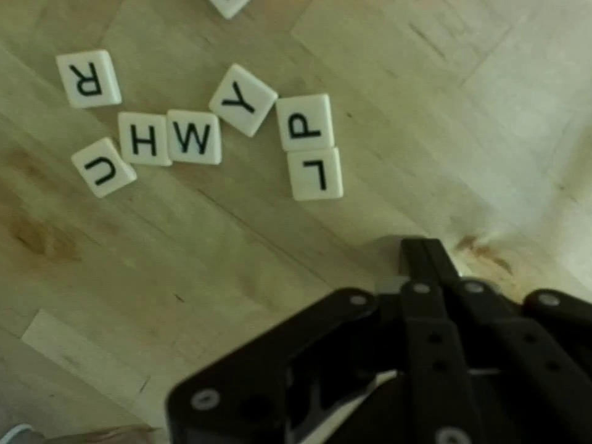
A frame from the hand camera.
less depth (the spot at pixel (x=449, y=367) vs the spot at pixel (x=128, y=383)) = spot at pixel (x=449, y=367)
the spot at pixel (x=31, y=290) depth (from camera) (centimeters) = 21.4
depth at the spot at pixel (x=546, y=351) (centimeters) = 8.8
